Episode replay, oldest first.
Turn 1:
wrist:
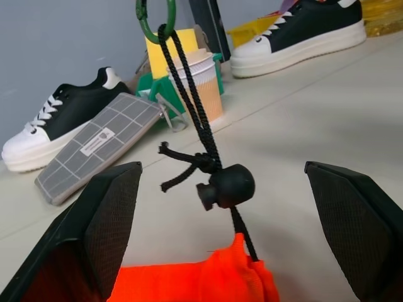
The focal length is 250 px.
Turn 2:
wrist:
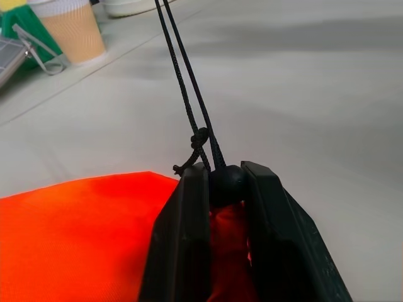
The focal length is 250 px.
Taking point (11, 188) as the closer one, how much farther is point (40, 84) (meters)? about 0.146 meters
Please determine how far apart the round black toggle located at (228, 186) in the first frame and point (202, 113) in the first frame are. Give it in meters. about 0.052 meters
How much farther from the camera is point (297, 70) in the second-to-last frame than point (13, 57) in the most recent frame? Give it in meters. 0.164 meters
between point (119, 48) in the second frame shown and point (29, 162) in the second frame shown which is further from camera point (119, 48) in the second frame shown
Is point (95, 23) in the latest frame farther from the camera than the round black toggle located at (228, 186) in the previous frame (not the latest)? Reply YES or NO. YES
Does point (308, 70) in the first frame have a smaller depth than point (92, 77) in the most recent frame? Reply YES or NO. NO
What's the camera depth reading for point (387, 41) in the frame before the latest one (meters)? about 0.459 meters
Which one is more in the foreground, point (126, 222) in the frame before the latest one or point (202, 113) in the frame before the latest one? point (126, 222) in the frame before the latest one
